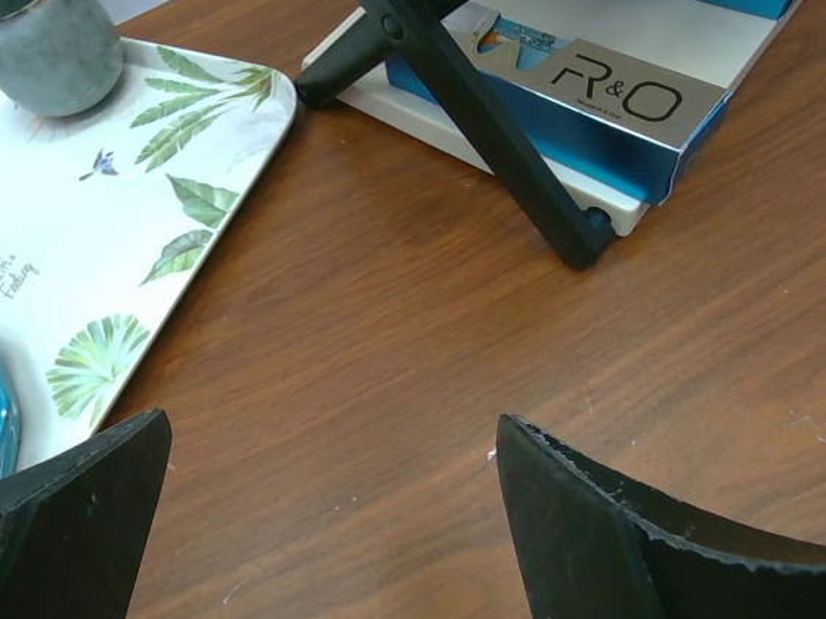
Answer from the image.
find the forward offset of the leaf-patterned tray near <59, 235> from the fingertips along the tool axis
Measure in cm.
Approx. 23.6 cm.
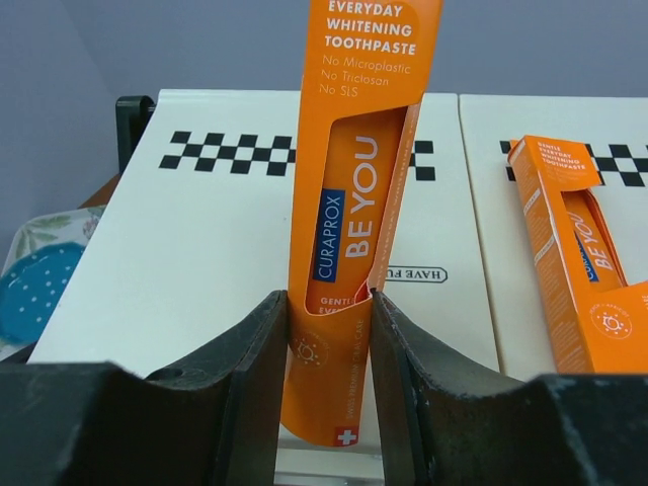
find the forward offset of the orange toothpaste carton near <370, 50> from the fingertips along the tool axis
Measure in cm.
Approx. 2.3 cm.
